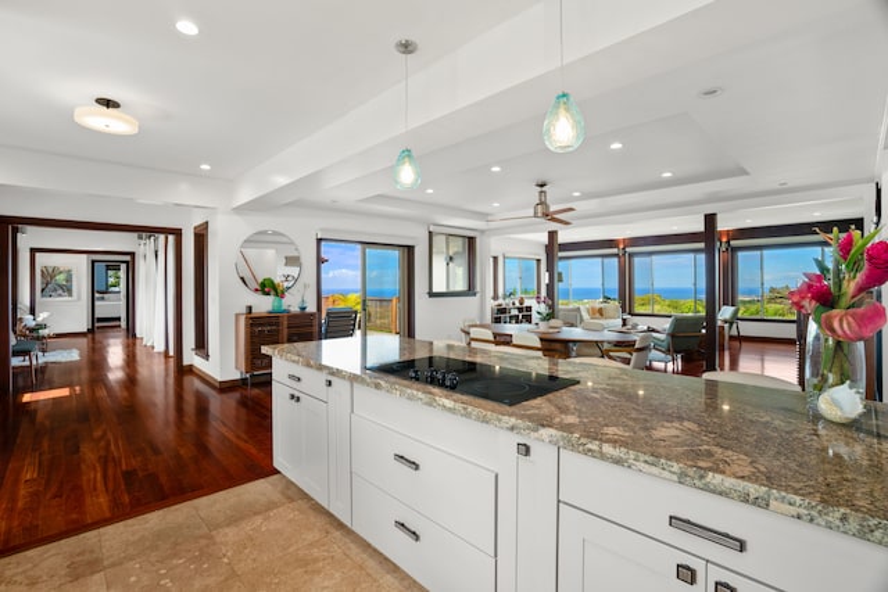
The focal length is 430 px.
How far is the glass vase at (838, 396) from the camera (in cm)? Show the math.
Opposite edges: (810, 319), (849, 422)
True size: about 32.8 cm
Size in the image = sqrt((849 - 810)^2 + (422 - 319)^2) = 110 px
Distance from the camera = focal length * true size / size in the image = 430 * 32.8 / 110 = 128.2 cm
